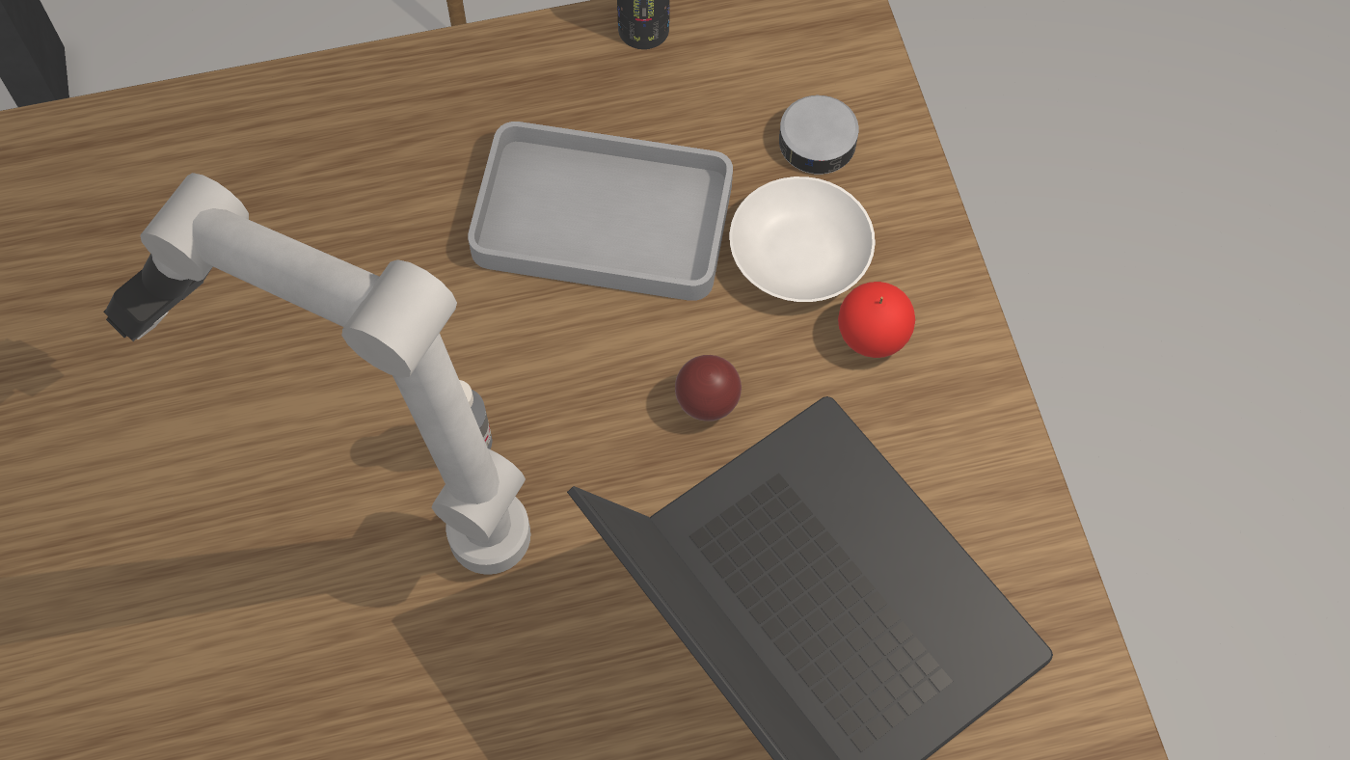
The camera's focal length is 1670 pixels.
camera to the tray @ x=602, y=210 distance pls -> 1.79 metres
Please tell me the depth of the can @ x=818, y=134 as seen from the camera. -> 1.80 metres
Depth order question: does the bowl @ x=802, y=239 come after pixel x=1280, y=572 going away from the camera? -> no
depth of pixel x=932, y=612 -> 1.59 metres
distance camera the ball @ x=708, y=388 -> 1.64 metres
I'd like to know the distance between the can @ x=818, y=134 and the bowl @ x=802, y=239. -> 0.12 metres
